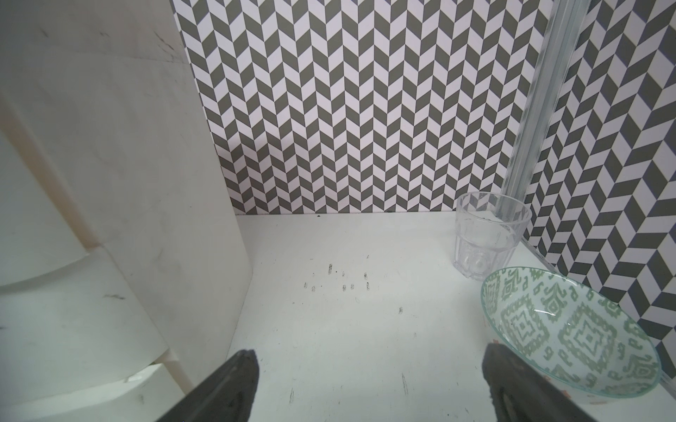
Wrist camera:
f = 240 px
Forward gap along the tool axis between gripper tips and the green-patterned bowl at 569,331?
About 9.3cm along the axis.
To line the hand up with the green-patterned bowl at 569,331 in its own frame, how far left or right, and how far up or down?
Shift 20.1cm to the right and 10.0cm down.
